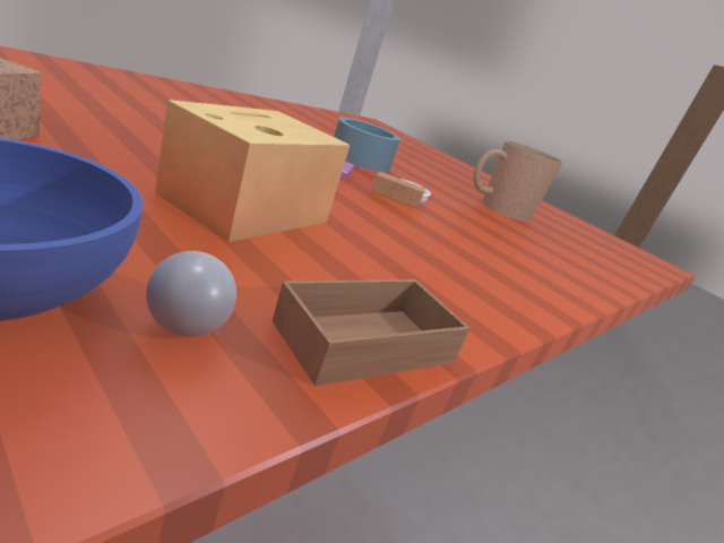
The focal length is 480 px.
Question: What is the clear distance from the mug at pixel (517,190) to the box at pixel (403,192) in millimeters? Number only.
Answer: 125

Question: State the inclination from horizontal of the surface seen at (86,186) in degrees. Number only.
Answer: 82

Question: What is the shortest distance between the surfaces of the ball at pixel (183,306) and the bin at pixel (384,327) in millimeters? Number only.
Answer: 28

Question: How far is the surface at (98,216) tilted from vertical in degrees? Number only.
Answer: 23

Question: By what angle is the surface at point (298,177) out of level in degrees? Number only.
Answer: 90

